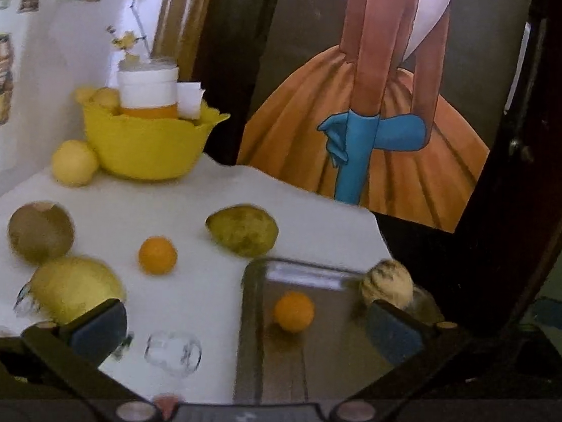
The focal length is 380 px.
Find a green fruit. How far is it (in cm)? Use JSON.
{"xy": [246, 229], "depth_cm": 37.4}
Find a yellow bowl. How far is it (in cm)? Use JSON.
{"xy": [134, 147], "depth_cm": 44.5}
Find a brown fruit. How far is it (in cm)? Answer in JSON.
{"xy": [41, 229], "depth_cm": 27.5}
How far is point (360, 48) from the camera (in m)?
0.731
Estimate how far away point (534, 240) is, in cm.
68.3
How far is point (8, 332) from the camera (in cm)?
21.7
